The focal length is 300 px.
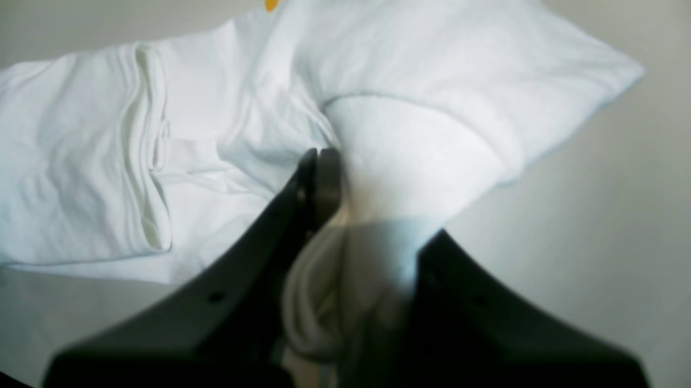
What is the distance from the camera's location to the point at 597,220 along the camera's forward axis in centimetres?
21.5

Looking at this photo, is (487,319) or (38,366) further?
(38,366)

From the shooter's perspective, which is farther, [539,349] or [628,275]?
[628,275]

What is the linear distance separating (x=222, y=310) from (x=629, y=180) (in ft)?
0.92

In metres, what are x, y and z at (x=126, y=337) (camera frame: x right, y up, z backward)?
(-0.036, -0.023, -0.048)

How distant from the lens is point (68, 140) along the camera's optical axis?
0.22 m

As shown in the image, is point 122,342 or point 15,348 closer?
point 122,342

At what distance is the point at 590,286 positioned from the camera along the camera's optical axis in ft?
0.71

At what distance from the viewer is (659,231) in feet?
0.70

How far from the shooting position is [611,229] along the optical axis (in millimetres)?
214

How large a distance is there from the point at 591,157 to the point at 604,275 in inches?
3.44

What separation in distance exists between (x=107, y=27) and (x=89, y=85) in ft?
0.17

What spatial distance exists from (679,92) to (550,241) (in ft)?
0.46

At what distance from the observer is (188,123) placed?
0.21 metres

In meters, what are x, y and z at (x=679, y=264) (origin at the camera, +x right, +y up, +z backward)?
(0.244, -0.052, -0.212)

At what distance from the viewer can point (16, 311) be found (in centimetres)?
25.5

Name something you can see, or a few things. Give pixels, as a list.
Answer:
- T-shirt [80, 161]

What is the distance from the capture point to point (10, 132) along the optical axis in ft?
0.73
